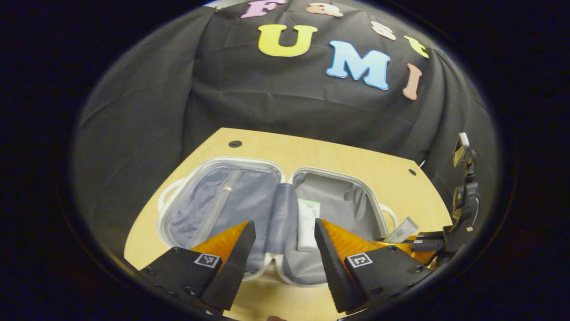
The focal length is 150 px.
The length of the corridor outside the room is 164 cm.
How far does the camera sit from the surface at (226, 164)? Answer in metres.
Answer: about 0.41 m
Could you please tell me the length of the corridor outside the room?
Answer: 164 cm
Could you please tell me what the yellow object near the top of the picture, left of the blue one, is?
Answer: A letter U
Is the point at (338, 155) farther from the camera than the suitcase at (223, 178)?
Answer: yes
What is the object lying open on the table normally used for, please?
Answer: Carrying belongings when travelling
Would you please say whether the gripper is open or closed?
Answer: The gripper is open.
